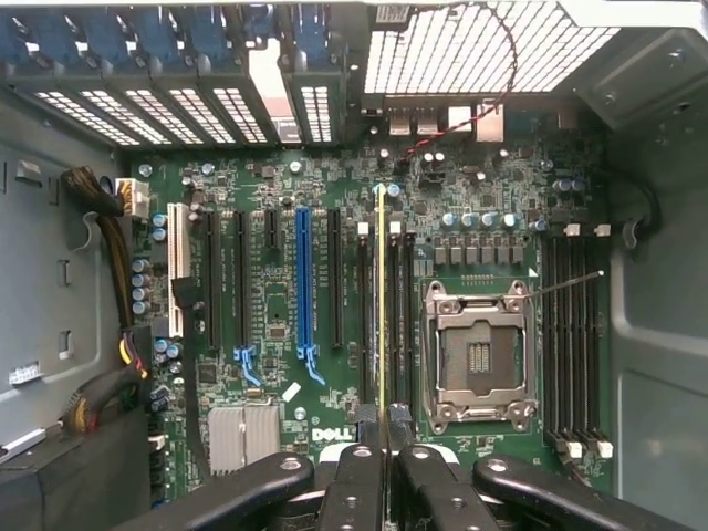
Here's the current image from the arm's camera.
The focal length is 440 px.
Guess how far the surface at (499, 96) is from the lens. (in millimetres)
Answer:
263 millimetres
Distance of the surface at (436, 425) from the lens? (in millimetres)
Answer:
295 millimetres
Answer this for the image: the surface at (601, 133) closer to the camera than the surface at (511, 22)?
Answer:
No
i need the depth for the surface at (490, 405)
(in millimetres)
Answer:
292 millimetres
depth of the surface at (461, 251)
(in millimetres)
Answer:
294 millimetres
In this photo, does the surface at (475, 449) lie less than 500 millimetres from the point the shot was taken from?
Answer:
Yes
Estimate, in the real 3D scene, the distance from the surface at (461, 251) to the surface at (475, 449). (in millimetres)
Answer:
136 millimetres
